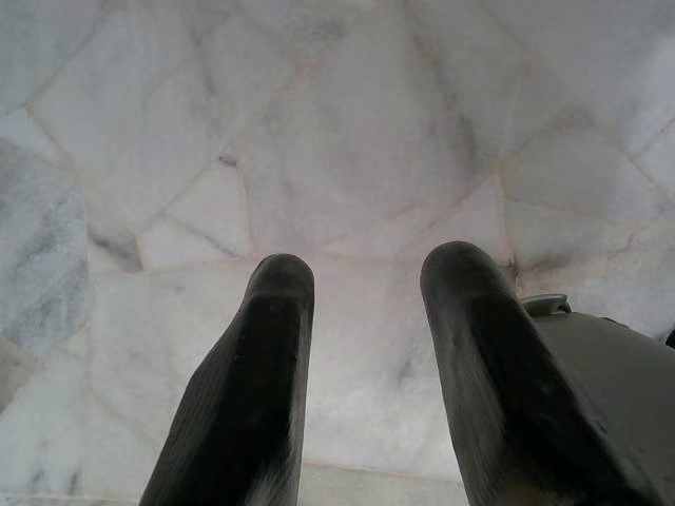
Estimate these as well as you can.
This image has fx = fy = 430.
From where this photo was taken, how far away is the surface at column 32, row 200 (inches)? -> 28.6 in.
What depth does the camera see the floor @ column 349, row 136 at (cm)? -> 65.1 cm.
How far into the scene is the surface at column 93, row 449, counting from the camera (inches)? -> 28.4 in.
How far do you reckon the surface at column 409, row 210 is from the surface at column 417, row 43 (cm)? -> 25.4 cm.
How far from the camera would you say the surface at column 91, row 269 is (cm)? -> 71.3 cm.
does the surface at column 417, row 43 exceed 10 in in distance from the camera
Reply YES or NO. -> YES.
